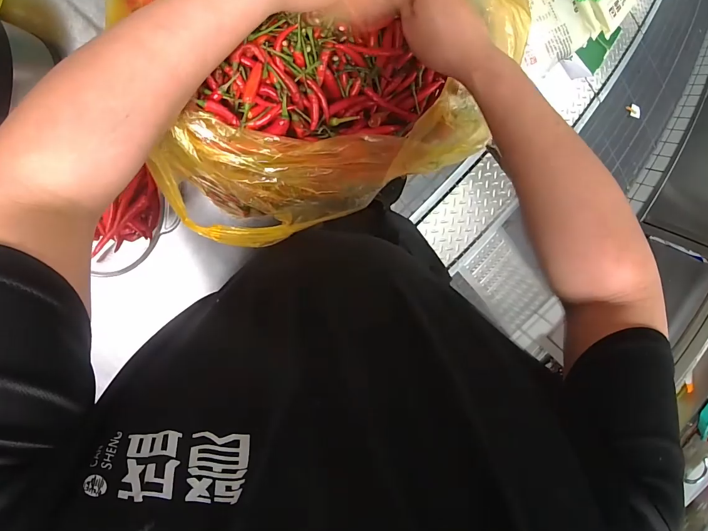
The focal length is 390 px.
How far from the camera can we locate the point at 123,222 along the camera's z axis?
0.366 meters

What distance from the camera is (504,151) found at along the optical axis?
0.993ft

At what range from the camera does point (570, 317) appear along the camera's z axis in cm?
28.4

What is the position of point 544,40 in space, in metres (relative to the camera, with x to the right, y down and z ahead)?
(0.478, -0.498, 0.711)

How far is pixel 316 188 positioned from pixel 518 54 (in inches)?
9.68

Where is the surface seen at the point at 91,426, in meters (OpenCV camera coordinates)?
(-0.122, 0.085, 0.143)

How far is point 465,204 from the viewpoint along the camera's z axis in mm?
1324

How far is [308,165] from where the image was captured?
326mm

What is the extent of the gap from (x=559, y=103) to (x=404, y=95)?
47.53 inches

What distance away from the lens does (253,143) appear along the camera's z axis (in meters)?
0.318

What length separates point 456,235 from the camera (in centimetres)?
135.5

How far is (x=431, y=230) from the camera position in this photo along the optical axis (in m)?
1.323

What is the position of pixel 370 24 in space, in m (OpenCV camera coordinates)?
(0.025, -0.236, 0.327)

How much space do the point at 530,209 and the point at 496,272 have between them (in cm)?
125.9

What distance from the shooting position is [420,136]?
1.089 feet
